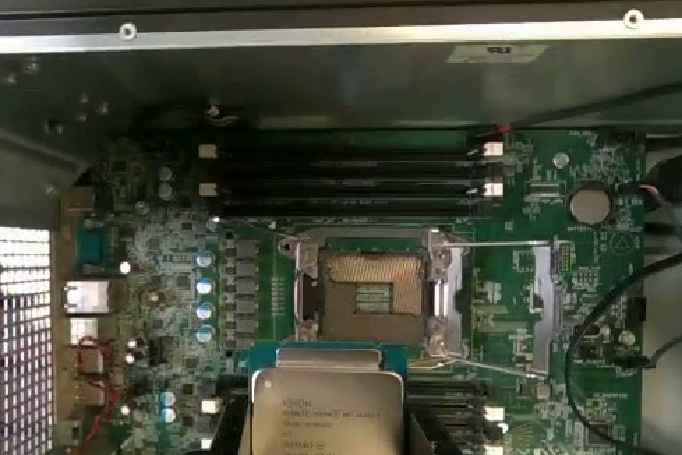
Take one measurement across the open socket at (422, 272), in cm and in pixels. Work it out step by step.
Actual size ≈ 6.1 cm
Opposite edges: (416, 343), (427, 229)
Size in the image = sqrt((427 - 416)^2 + (343 - 229)^2) = 115 px
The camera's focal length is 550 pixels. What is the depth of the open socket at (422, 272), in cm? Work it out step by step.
Depth = focal length * actual size / size in the image = 550 * 6.1 / 115 = 29.2 cm
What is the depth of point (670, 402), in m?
0.30
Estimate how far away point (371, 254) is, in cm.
29.5
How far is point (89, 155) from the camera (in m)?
0.26
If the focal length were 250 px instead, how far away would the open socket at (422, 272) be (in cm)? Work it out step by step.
Depth = focal length * actual size / size in the image = 250 * 6.1 / 115 = 13.3 cm
